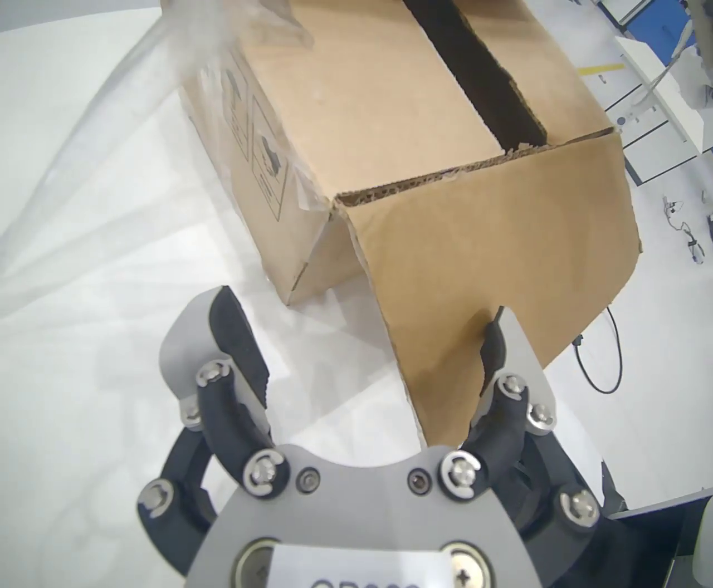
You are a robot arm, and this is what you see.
### Next: point (567, 225) or point (276, 358), which is closer to the camera?
1. point (276, 358)
2. point (567, 225)
2

### closer to camera: point (294, 86) or point (643, 162)?
1. point (643, 162)
2. point (294, 86)
2

### At what distance from the camera does point (508, 163) appear?
1. 7.8cm
2. 13.2cm
3. 4.6cm
2

### Range to point (185, 500)?
1. 6.7cm
2. 3.7cm
1

### Can you tell how far point (288, 178) is from the camera?
1. 11.2cm
2. 23.0cm
3. 5.4cm
1

